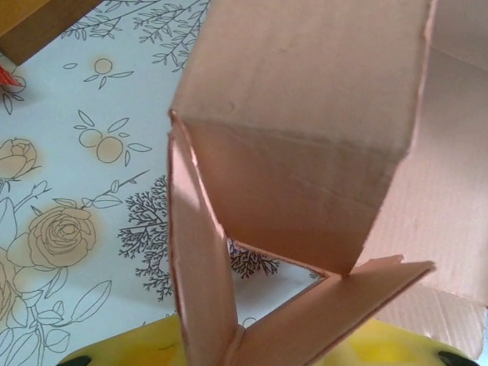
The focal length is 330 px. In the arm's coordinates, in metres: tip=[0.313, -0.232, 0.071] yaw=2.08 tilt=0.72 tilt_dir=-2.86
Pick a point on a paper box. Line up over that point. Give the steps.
Paper box: pixel (301, 96)
Where the gripper would land: (240, 307)
Gap right in the image ≈ -0.004 m
Gap up in the image ≈ 0.038 m
Image right, in the arm's axes = (cos(yaw), sin(yaw)) = (cos(2.08), sin(2.08)) = (-0.487, 0.873)
Image up, in the arm's axes = (-sin(yaw), cos(yaw)) = (-0.873, -0.487)
Move = gap right × image right + gap up × image up = -0.004 × (-0.487, 0.873) + 0.038 × (-0.873, -0.487) = (-0.031, -0.022) m
Goal = tip + move = (0.313, -0.232) + (-0.031, -0.022) = (0.282, -0.254) m
Length of the move = √((-0.031)² + (-0.022)²) = 0.038 m
Already lined up (within 0.02 m)? 0.038 ≥ 0.02, so no
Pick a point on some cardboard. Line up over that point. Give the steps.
Cardboard: pixel (22, 25)
Where the gripper would land: (240, 307)
Gap right in the image ≈ -0.096 m
Gap up in the image ≈ 0.118 m
Image right, in the arm's axes = (cos(yaw), sin(yaw)) = (cos(2.08), sin(2.08)) = (-0.487, 0.873)
Image up, in the arm's axes = (-sin(yaw), cos(yaw)) = (-0.873, -0.487)
Move = gap right × image right + gap up × image up = -0.096 × (-0.487, 0.873) + 0.118 × (-0.873, -0.487) = (-0.056, -0.141) m
Goal = tip + move = (0.313, -0.232) + (-0.056, -0.141) = (0.257, -0.373) m
Length of the move = √((-0.056)² + (-0.141)²) = 0.152 m
Already lined up (within 0.02 m)? 0.152 ≥ 0.02, so no
